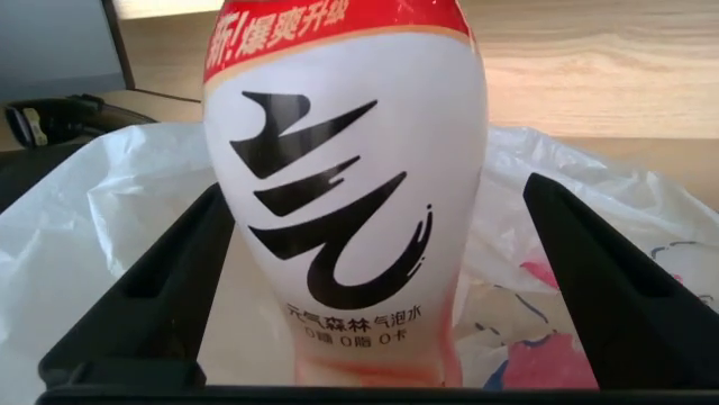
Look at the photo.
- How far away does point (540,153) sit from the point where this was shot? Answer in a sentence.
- Relative to the camera, point (540,153) sits at a depth of 15.8 centimetres.
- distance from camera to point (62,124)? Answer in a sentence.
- The distance from the camera to point (62,124) is 54.4 centimetres.
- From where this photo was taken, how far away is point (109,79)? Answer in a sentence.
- Point (109,79) is at a depth of 36.8 centimetres.
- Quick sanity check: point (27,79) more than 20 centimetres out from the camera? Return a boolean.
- True
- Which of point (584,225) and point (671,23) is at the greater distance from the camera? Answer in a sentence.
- Of the pair point (584,225) and point (671,23), the one farther out is point (671,23).
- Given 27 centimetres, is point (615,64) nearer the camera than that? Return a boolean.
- False
